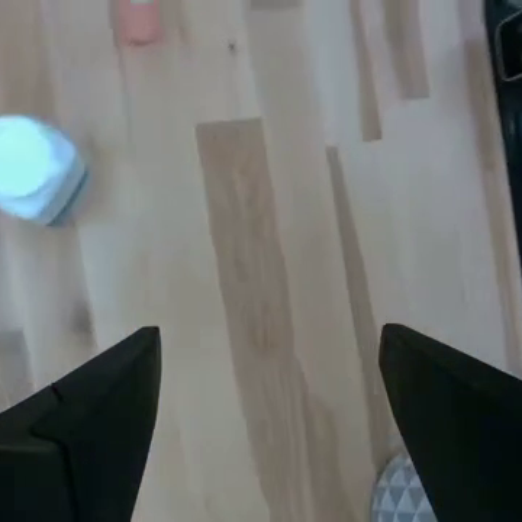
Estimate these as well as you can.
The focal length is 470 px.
What is the distance that the fingertips are from the small bottle at x=141, y=34 (cm)? Answer: 27.3 cm
How far must I translate sideways so my jaws align with the white bottle at x=28, y=168 (cm)? Answer: left by 10.5 cm
Suppose you drive the end effector forward by 30 cm. Would you still come up short of the white bottle at x=28, y=168? Answer yes or no. Answer: no
In the wrist camera, up or down from the end effector centerline, how far is the white bottle at x=28, y=168 (cm)? Answer: up by 2.3 cm
